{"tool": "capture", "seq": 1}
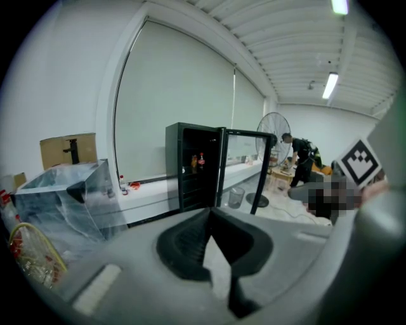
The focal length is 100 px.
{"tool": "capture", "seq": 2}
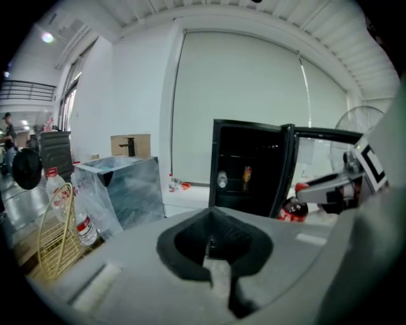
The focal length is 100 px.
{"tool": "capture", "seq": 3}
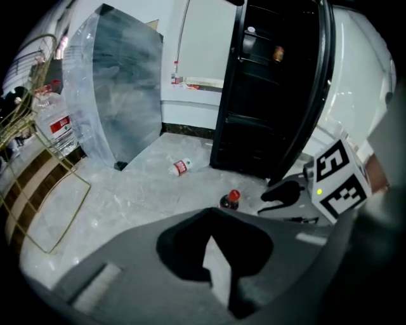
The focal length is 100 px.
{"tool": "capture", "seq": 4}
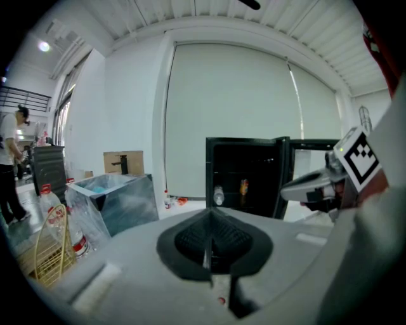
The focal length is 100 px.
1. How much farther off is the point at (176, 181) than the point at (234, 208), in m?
0.501 meters.
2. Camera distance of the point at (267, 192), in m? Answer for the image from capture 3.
0.199 meters.
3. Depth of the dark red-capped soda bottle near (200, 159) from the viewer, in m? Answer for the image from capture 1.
0.854 meters.
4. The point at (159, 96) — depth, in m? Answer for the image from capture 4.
0.821 meters.
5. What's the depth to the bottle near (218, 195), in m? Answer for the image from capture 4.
0.555 meters.
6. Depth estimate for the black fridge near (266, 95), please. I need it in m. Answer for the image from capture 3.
0.477 meters.
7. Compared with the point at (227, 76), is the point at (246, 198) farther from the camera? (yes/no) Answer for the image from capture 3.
Yes.
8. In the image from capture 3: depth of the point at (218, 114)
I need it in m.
0.369 meters.
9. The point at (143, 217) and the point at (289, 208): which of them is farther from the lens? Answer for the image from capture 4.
The point at (289, 208).
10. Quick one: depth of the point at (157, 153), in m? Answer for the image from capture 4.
0.866 meters.
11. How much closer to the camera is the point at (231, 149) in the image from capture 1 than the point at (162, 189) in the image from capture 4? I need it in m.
0.154 meters.
